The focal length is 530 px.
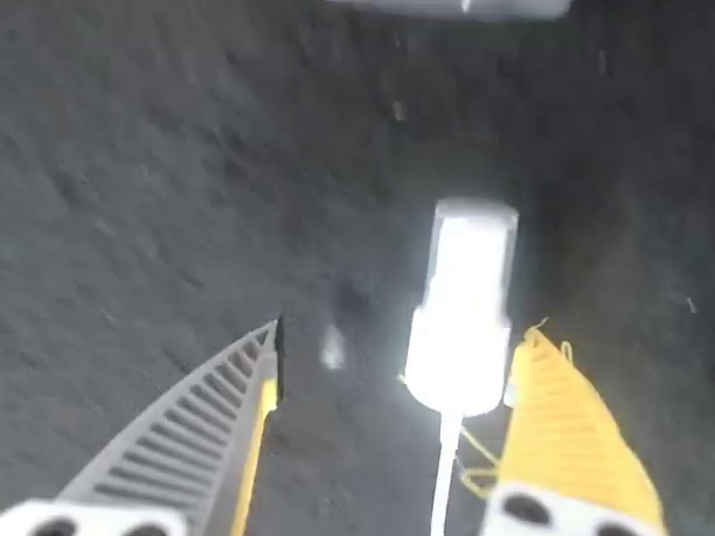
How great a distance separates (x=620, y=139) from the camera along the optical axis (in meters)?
0.11

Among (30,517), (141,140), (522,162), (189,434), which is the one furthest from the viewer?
(141,140)

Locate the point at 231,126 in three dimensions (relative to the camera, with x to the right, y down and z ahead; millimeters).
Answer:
(-35, -40, 148)

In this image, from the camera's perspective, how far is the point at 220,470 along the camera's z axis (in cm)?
8.8

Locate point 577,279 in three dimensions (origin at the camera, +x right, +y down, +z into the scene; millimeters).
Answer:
(51, 3, 125)

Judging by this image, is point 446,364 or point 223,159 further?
point 223,159

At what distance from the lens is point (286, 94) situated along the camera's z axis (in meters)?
0.14

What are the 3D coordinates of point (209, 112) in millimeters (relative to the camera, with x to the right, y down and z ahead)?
(-42, -44, 149)

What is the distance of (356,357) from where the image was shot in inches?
6.15

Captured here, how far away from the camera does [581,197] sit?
120 millimetres

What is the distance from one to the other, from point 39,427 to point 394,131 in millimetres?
206

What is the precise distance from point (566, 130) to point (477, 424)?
0.265 ft

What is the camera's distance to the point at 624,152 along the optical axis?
11.4 cm

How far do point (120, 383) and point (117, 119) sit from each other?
99 mm

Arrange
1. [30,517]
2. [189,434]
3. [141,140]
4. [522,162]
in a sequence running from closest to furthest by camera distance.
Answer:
[30,517], [189,434], [522,162], [141,140]

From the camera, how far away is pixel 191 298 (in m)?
0.17

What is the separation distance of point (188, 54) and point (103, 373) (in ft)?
0.41

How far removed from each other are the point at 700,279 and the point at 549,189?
36 mm

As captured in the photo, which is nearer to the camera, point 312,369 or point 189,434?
point 189,434

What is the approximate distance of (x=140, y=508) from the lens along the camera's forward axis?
77 mm

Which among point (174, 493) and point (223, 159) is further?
point (223, 159)

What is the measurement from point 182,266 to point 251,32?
2.97 inches

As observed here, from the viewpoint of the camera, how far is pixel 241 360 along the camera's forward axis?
11.6 centimetres
